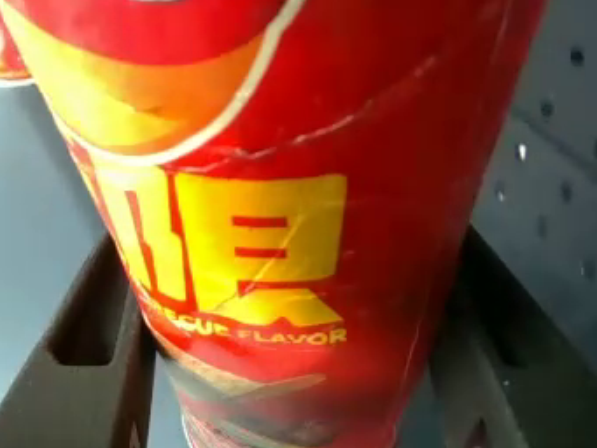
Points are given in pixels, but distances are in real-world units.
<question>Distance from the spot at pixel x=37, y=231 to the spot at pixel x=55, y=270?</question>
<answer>Approximately 2.5 cm.</answer>
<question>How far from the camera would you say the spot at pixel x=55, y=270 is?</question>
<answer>Approximately 24.9 cm.</answer>
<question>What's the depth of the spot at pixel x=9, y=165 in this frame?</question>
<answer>Approximately 28.3 cm.</answer>
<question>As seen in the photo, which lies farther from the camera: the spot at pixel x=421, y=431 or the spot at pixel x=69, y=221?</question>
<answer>The spot at pixel x=69, y=221.</answer>
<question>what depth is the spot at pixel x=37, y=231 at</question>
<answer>Approximately 26.0 cm.</answer>
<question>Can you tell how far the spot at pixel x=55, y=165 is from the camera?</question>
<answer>Approximately 28.4 cm.</answer>
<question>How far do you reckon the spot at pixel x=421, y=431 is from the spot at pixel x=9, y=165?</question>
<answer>Approximately 23.2 cm.</answer>
